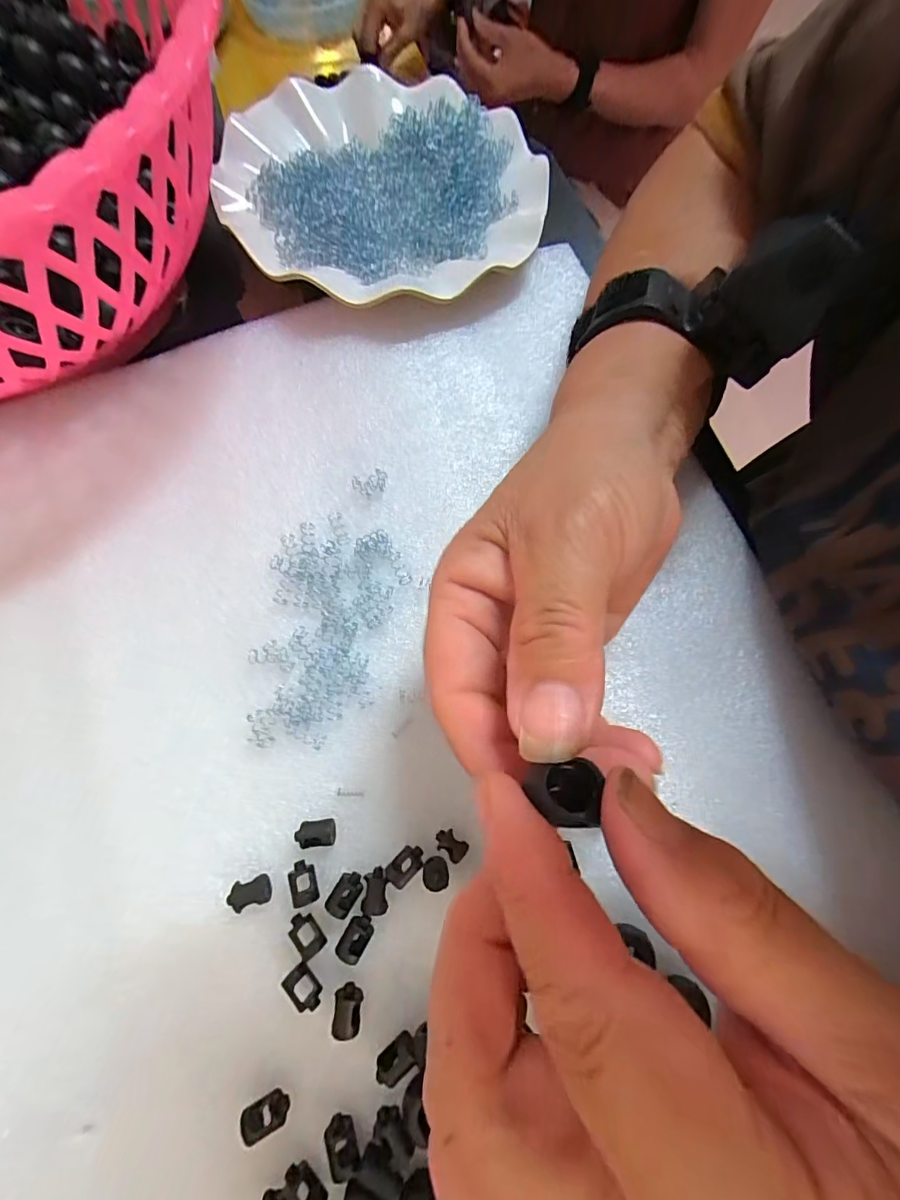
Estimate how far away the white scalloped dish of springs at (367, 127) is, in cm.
27.3
